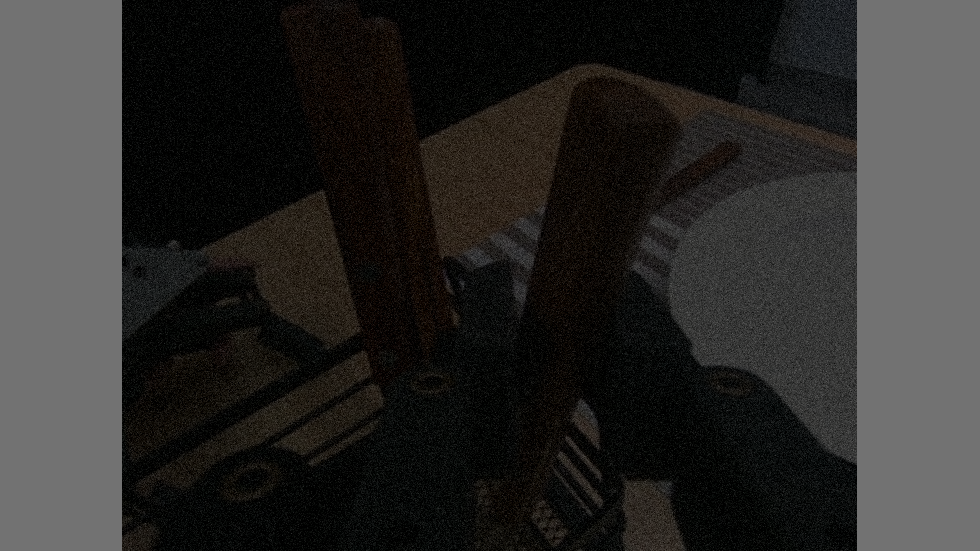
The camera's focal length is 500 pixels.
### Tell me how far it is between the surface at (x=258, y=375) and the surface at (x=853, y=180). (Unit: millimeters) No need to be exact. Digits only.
385

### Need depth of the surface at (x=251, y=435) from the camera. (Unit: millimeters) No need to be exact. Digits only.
285

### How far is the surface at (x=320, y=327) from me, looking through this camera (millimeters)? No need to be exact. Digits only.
338

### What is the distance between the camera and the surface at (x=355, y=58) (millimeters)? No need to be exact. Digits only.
108

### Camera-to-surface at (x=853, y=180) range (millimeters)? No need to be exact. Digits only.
294

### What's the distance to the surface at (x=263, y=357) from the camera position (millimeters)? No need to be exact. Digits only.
326

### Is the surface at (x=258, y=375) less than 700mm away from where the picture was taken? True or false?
true

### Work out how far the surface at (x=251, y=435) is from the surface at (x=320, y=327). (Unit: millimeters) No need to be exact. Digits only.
79

